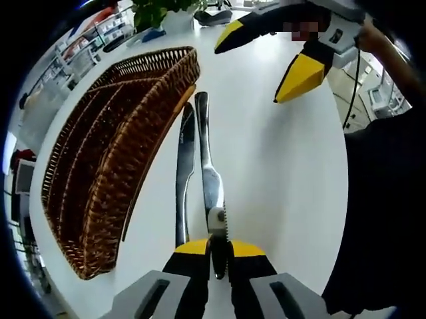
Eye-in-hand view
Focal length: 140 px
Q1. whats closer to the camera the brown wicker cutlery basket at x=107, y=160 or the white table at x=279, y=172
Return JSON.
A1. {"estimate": "brown wicker cutlery basket"}

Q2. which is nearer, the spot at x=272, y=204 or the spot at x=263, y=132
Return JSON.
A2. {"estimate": "spot at x=272, y=204"}

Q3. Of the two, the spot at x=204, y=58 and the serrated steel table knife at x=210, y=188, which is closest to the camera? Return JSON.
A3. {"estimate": "serrated steel table knife at x=210, y=188"}

